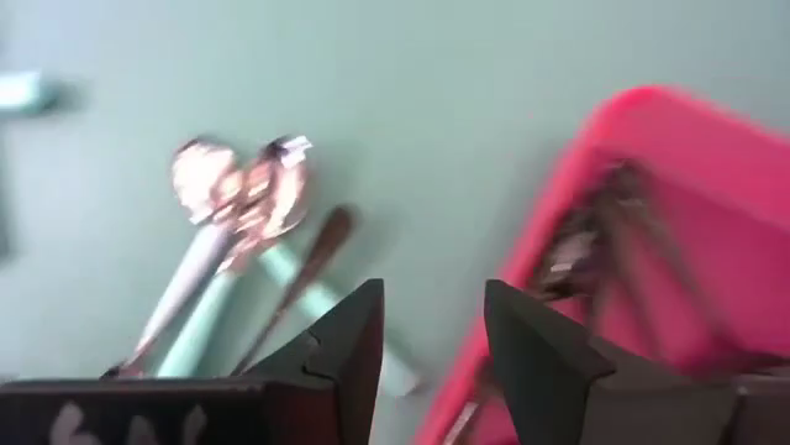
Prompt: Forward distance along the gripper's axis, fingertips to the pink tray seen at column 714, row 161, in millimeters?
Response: around 74 millimeters

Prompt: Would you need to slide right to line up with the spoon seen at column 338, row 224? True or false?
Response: false

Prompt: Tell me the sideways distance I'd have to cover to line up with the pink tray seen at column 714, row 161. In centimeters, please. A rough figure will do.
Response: 13 centimeters to the right

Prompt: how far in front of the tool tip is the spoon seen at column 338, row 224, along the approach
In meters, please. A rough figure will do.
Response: around 0.11 meters

